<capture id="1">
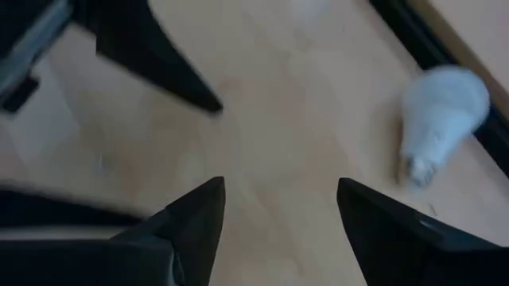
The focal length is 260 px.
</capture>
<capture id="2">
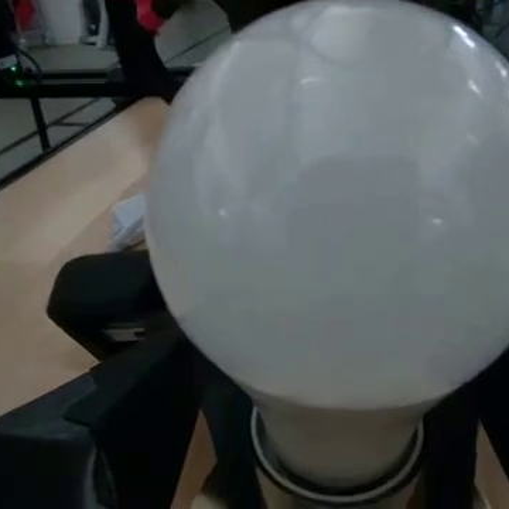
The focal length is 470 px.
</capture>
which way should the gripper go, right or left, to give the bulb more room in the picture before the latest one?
left

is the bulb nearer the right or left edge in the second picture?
right

